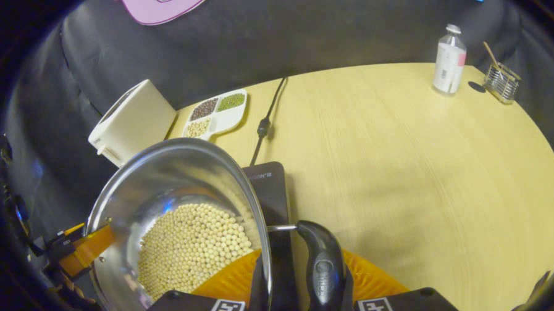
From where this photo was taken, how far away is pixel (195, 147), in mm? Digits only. 174
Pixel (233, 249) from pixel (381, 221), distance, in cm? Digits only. 17.4
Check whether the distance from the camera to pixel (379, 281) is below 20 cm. yep
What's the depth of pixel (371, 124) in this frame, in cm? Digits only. 30.5
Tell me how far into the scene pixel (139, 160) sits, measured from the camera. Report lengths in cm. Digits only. 19.2
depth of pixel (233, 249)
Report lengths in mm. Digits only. 167
